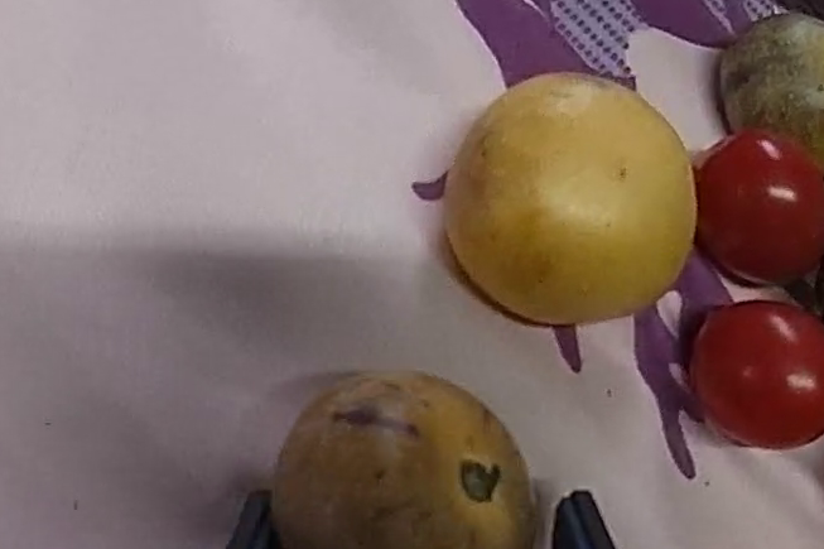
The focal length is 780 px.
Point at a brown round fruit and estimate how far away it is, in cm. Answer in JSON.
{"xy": [403, 502], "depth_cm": 10.1}
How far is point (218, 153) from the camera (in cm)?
13.8
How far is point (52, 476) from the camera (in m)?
0.116
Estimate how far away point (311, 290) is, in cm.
13.5
